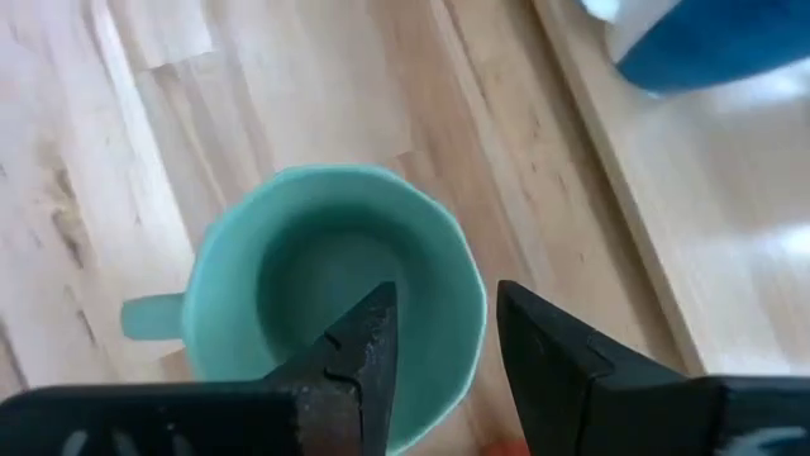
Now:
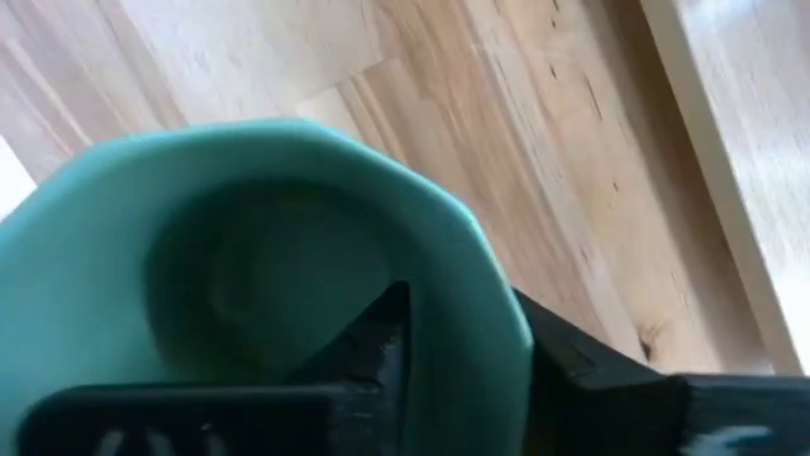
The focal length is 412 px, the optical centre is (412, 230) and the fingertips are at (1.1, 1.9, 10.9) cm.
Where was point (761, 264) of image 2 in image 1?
[680, 318]
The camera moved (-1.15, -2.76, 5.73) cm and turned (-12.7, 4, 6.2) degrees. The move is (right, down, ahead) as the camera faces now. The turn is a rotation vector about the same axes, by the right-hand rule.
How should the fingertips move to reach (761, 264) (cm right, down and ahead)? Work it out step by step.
In image 1: (680, 318)
Lens distortion: small
Corrected for the turn = (680, 318) rotated by (12.7, -4, -6.2) degrees = (640, 198)
Shift in x = 640 - 761 = -121 px
Pixels from centre = 640 - 412 = 228 px
Depth = (focal length * move right - pixels from centre * move ahead) / shift = (412 * (-1.15) - 228 * 5.73) / (-121) = (-473.8 - 1306.44) / (-121) = -1780.24 / (-121) = 14.7 cm
Right of the camera = (x - centre x) * depth / focal length = (761 - 412) * 14.7 / 412 = 12.5 cm
Down from the camera = (y - centre y) * depth / focal length = (264 - 230) * 14.7 / 412 = 1.2 cm
From the fingertips = (right, down, depth) - fingertips = (12.5, 1.2, 14.7) - (1.1, 1.9, 10.9) = (11.4, -0.7, 3.8) cm
Between the fingers? no
